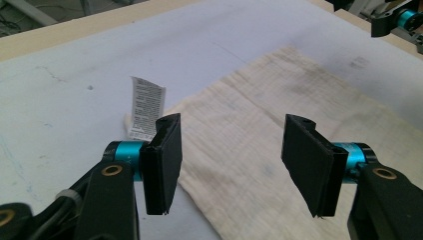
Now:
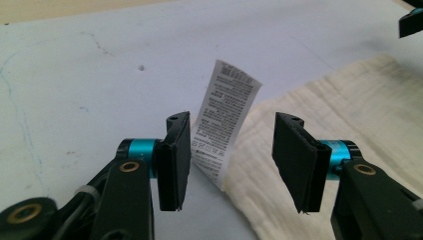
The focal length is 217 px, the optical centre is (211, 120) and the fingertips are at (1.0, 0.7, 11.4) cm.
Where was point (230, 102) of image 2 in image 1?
[150, 101]
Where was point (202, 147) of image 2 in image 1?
[139, 136]
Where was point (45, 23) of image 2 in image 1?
[3, 64]
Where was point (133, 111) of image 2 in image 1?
[87, 121]
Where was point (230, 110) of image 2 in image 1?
[152, 107]
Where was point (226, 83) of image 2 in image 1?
[144, 89]
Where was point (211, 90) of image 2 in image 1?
[135, 96]
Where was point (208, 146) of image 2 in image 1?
[141, 134]
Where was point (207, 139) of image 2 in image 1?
[140, 130]
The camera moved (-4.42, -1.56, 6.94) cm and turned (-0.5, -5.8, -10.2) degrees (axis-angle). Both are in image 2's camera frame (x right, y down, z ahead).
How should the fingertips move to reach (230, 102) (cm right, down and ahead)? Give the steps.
Match in image 1: (150, 101)
Lens distortion: small
Without the rotation = (150, 101) rotated by (0.5, 5.8, 10.2) degrees = (177, 91)
Disparity in x = 177 - 230 = -53 px
Pixels from centre = 177 - 211 = -34 px
Depth = (focal length · move right - pixels from centre · move ahead) / disparity = (217 · (-4.42) - (-34) · 6.94) / (-53) = (-959.14 - (-235.96)) / (-53) = -723.18 / (-53) = 13.6 cm
Right of the camera = (x - centre x) · depth / focal length = (230 - 211) · 13.6 / 217 = 1.2 cm
Down from the camera = (y - centre y) · depth / focal length = (102 - 120) · 13.6 / 217 = -1.1 cm
Offset = (right, down, depth) - fingertips = (1.2, -1.1, 13.6) - (1.0, 0.7, 11.4) = (0.2, -1.8, 2.2) cm
Would closing now pinch that exact spot? no
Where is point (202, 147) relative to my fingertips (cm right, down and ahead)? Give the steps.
Match in image 1: (139, 136)
Lens distortion: small
Without the rotation = (139, 136) rotated by (0.5, 5.8, 10.2) degrees = (161, 123)
Disparity in x = 161 - 202 = -41 px
Pixels from centre = 161 - 211 = -50 px
Depth = (focal length · move right - pixels from centre · move ahead) / disparity = (217 · (-4.42) - (-50) · 6.94) / (-41) = (-959.14 - (-347)) / (-41) = -612.14 / (-41) = 14.9 cm
Right of the camera = (x - centre x) · depth / focal length = (202 - 211) · 14.9 / 217 = -0.6 cm
Down from the camera = (y - centre y) · depth / focal length = (147 - 120) · 14.9 / 217 = 1.9 cm
Offset = (right, down, depth) - fingertips = (-0.6, 1.9, 14.9) - (1.0, 0.7, 11.4) = (-1.6, 1.2, 3.5) cm
Would closing now pinch that exact spot? no
